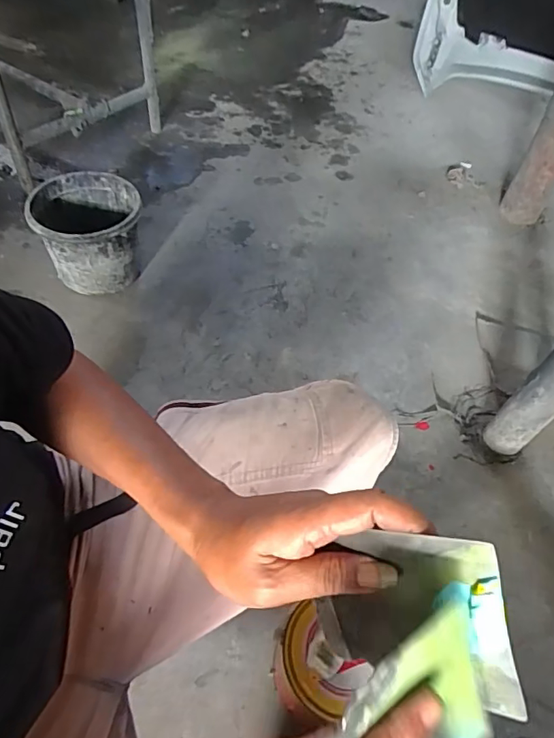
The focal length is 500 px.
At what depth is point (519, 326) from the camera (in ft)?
3.98

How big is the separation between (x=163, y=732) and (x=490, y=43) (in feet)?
6.56

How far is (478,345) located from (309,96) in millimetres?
1233

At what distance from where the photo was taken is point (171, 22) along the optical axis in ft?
7.68

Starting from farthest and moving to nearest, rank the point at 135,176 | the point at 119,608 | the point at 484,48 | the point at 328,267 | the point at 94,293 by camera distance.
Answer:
the point at 484,48 → the point at 135,176 → the point at 328,267 → the point at 94,293 → the point at 119,608

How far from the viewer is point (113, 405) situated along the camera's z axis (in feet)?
1.40

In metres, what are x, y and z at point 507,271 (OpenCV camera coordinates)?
(0.623, -0.265, 1.360)

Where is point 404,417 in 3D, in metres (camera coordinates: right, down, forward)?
(0.261, 0.101, 1.025)

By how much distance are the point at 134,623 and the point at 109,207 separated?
95.9cm

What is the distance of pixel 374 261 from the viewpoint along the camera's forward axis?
129.8 cm

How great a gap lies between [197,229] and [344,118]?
2.661 feet

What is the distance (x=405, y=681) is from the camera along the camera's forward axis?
0.741ft

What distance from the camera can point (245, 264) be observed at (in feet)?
4.19

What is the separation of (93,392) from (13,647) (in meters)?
0.20

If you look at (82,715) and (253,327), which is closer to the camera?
(82,715)

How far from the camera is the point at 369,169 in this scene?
1.56m

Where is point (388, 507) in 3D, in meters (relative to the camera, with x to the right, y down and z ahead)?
(0.061, 0.076, 0.274)

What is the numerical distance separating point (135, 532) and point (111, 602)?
6.8 centimetres

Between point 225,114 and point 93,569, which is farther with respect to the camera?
point 225,114

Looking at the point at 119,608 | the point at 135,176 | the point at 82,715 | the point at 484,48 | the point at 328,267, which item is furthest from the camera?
the point at 484,48

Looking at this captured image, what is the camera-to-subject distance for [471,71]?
1709 millimetres

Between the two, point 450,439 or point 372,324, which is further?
point 372,324

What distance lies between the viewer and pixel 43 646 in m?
0.39
